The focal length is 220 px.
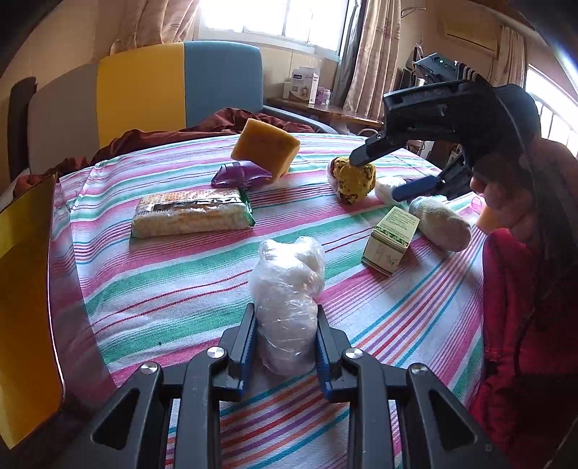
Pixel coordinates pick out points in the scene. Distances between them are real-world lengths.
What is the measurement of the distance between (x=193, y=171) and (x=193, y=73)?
765 millimetres

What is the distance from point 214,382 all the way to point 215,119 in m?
0.624

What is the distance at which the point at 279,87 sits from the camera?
44.72 inches

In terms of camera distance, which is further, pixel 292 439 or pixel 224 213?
pixel 224 213

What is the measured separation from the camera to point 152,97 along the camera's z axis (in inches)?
23.29

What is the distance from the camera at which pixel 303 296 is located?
0.343 ft

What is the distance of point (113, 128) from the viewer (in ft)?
1.839

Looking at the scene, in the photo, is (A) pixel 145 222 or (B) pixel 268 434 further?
(A) pixel 145 222

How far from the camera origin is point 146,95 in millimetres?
571

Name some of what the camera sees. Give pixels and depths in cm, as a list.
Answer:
- striped tablecloth [173, 289]: 12.8 cm

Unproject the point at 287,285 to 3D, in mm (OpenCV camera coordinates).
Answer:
(1, 16, 105)

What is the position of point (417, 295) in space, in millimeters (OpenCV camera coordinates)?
(107, 35, 152)

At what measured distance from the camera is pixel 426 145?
1755 millimetres

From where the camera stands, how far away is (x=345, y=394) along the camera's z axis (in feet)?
0.210

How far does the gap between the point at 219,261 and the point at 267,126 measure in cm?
17.2

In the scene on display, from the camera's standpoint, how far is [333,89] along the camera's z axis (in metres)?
1.333

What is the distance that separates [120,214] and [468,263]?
38.9 cm

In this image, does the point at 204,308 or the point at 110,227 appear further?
the point at 110,227
